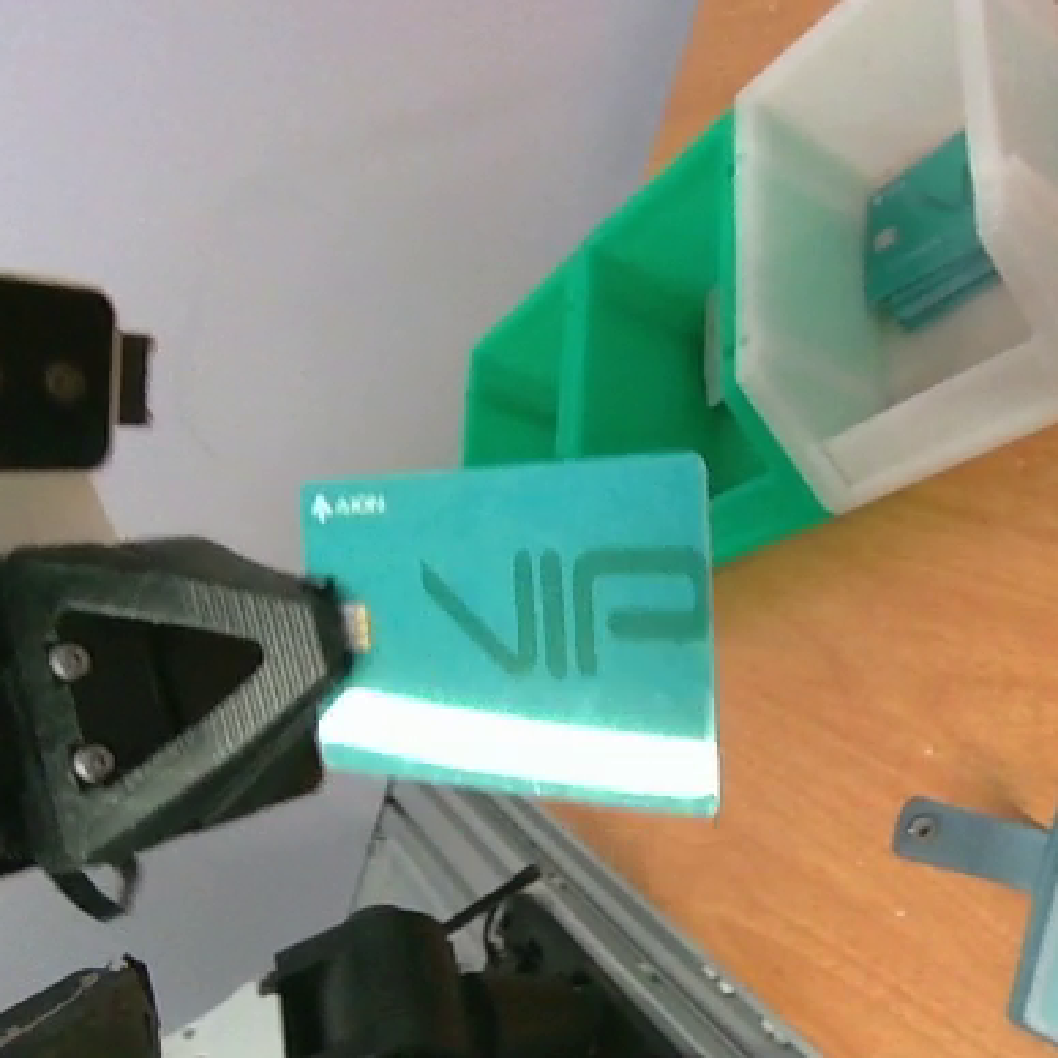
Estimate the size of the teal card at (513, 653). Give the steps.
Actual span: about 5.3 cm
Edges: (503, 468), (521, 792)
Span in pixels = sqrt((521 - 503)^2 + (792 - 468)^2) = 324 px
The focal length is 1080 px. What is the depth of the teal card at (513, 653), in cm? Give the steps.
Depth = focal length * actual span / span in pixels = 1080 * 5.3 / 324 = 17.7 cm
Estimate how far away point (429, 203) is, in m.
0.683
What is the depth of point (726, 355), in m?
0.418
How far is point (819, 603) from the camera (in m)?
0.467
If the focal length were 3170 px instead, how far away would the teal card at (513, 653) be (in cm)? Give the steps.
Depth = focal length * actual span / span in pixels = 3170 * 5.3 / 324 = 51.9 cm
